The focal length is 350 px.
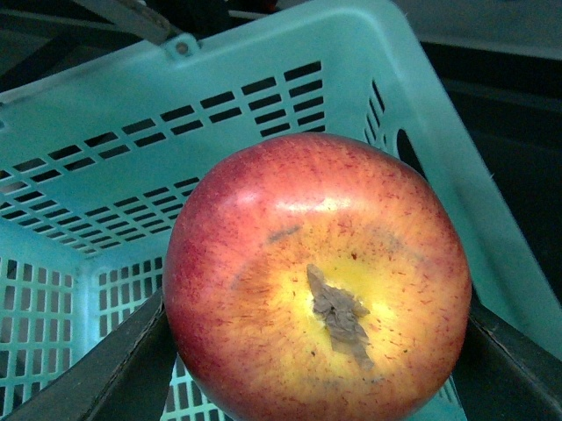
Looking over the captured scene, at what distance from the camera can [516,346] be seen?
0.07 meters

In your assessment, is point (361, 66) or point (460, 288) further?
point (361, 66)

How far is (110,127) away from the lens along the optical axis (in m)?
0.23

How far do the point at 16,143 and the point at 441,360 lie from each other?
26.3 centimetres

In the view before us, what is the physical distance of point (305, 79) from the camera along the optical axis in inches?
9.21

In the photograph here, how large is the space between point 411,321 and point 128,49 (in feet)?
0.70

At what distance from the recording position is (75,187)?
0.27 m

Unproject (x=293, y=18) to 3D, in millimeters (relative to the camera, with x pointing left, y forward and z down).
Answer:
(-7, 202, -114)

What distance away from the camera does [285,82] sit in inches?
9.15

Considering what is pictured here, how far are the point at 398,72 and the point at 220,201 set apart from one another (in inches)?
5.66

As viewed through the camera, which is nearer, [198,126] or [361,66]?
[361,66]

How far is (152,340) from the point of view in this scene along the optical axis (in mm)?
73

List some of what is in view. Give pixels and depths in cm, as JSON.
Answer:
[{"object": "red apple", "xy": [316, 280], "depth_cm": 6.6}, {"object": "basket", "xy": [132, 167], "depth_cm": 26.7}]

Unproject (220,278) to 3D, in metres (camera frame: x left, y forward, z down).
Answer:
(0.012, 0.067, 0.012)

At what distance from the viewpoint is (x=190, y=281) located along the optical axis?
0.07 metres

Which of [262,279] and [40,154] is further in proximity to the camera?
[40,154]

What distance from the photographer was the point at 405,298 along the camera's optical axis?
68mm

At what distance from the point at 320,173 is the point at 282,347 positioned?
34mm
